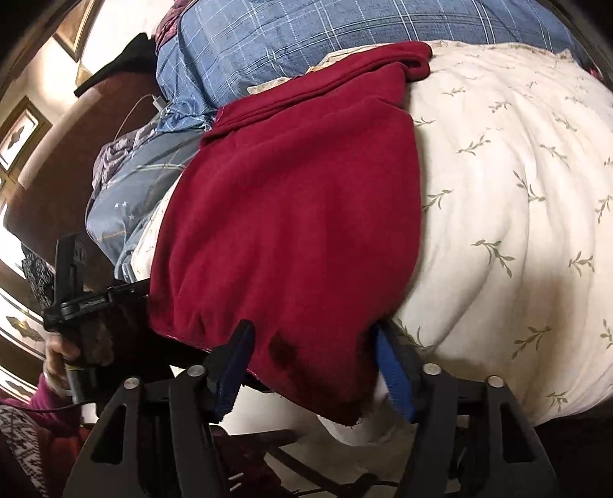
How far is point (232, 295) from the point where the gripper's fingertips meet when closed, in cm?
5.2

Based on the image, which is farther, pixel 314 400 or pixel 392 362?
pixel 314 400

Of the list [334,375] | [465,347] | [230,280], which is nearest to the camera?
[465,347]

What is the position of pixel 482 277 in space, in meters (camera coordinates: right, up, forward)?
(0.073, -0.007, 0.080)

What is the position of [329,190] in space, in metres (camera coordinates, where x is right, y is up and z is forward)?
(0.011, 0.041, 0.133)

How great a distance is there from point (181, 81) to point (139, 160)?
11.36 inches

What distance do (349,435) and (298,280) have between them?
91 millimetres

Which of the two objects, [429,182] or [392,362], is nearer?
[392,362]

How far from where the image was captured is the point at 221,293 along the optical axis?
143 mm

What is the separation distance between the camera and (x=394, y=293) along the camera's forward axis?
0.333 feet

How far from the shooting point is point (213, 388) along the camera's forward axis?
0.066m

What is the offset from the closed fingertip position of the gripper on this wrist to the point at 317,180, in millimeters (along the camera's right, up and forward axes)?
(3, 87, 12)

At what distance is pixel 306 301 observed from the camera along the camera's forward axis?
0.113 m

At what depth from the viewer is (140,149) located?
0.495 m

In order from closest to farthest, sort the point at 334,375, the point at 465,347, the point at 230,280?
the point at 465,347 → the point at 334,375 → the point at 230,280

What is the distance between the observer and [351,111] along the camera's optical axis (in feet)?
0.472

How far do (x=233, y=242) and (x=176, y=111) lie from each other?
2.205 feet

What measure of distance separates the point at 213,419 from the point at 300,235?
10.0cm

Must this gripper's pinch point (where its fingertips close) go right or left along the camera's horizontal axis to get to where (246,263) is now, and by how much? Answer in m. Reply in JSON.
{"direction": "left", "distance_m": 0.040}

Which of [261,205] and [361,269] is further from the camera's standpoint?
[261,205]

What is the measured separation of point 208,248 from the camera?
172 millimetres

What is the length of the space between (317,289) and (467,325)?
71mm

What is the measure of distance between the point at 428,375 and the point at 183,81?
0.832 m

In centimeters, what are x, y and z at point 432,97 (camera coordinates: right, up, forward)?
(10.4, 14.0, 14.5)

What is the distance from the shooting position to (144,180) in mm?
456

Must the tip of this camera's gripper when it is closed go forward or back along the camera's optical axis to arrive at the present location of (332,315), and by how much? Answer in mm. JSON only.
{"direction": "back", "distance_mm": 23}

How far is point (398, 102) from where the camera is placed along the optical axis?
15.1cm
